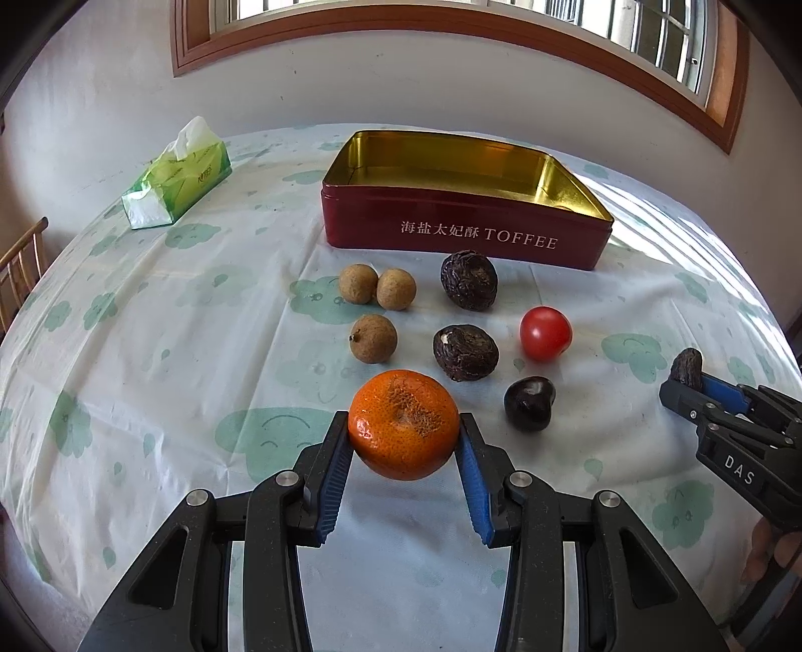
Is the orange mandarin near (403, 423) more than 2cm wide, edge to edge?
yes
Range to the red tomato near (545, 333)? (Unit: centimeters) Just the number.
15.4
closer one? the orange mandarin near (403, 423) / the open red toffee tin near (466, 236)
orange mandarin
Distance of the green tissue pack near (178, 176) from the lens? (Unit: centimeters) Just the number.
24.5
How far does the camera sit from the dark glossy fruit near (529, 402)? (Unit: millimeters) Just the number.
131
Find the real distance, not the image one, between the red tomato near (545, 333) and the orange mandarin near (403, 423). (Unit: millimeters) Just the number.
99
